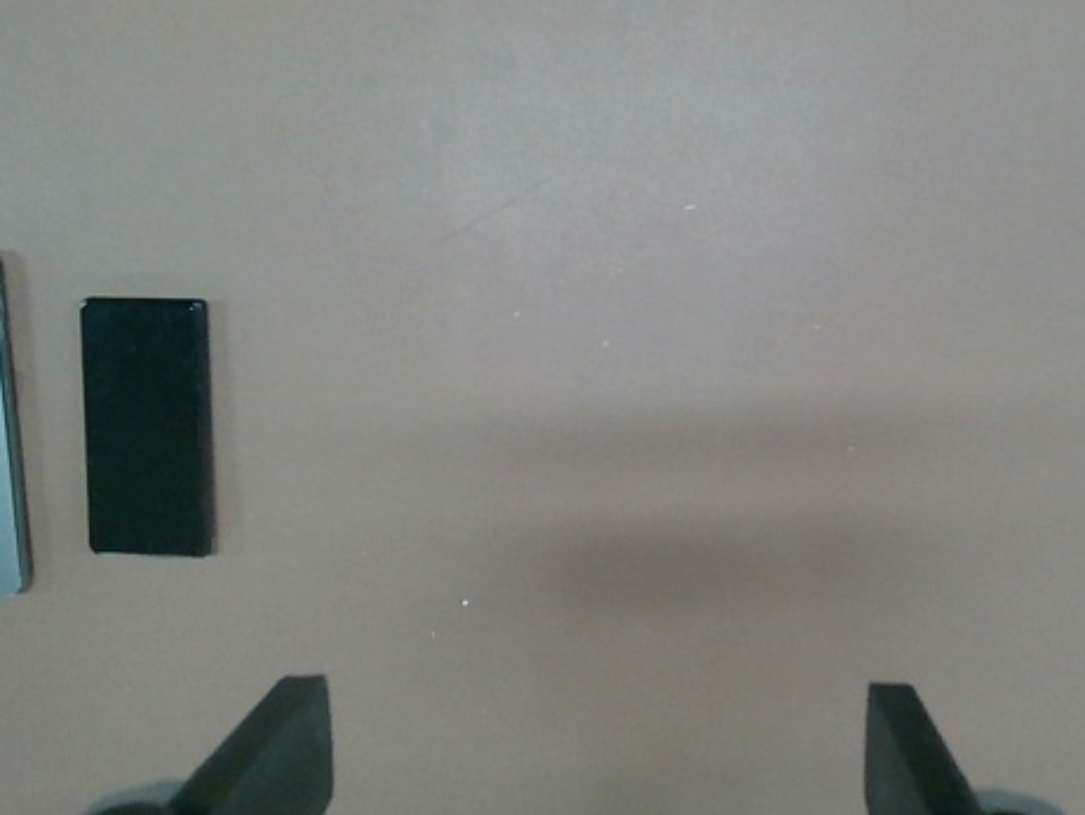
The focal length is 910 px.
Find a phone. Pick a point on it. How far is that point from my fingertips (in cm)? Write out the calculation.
Where the fingertips would meet: pixel (608, 703), depth ≈ 16.4 cm
Phone: pixel (149, 405), depth ≈ 54.3 cm
Forward = object depth − fingertip depth = 54.3 − 16.4 = 37.9 cm
Right of the fingertips ≈ -30.1 cm
Down from the fingertips ≈ -4.0 cm
Total distance = √(forward² + right² + down²) = √(37.9² + (-30.1)² + (-4.0)²) = 48.6 cm
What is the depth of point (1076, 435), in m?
0.556
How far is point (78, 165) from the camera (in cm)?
53.0
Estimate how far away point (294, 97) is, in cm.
52.7
